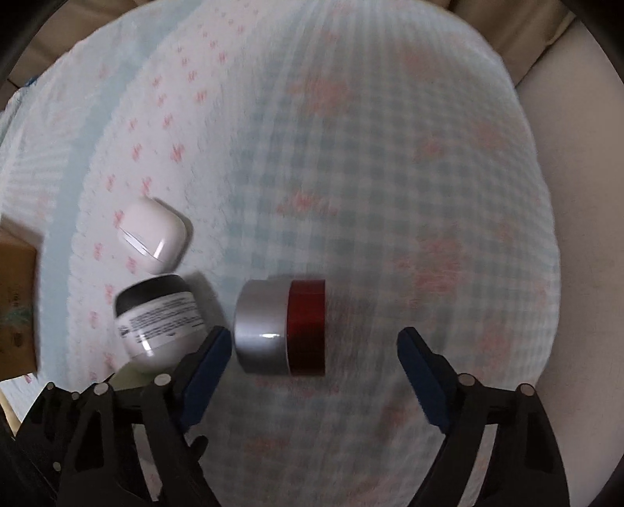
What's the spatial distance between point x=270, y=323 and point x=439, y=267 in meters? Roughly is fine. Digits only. 0.12
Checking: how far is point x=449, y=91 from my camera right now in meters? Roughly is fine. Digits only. 0.17
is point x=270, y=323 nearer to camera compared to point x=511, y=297 Yes.
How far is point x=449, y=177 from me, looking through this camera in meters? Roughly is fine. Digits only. 0.16
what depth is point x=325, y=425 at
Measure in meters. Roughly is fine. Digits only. 0.14
